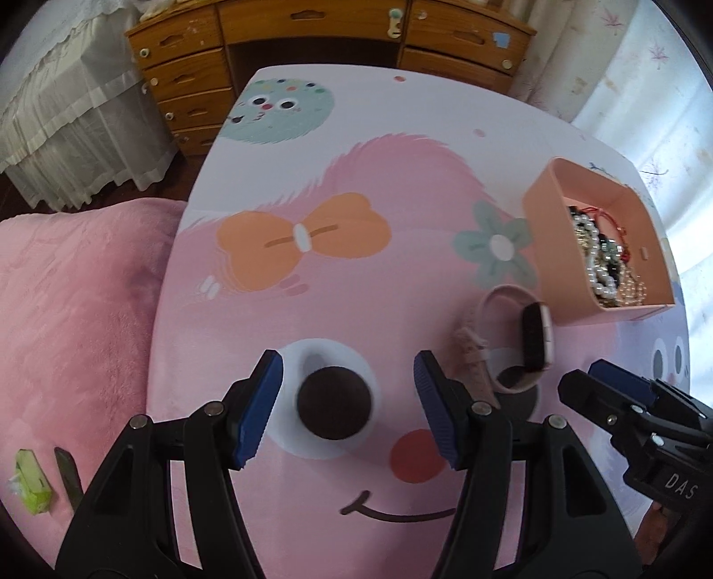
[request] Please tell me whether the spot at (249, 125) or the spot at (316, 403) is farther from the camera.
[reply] The spot at (249, 125)
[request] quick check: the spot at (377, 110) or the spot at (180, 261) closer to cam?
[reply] The spot at (180, 261)
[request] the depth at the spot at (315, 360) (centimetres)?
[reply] 14.6 cm
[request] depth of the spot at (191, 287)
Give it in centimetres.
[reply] 15.7 cm
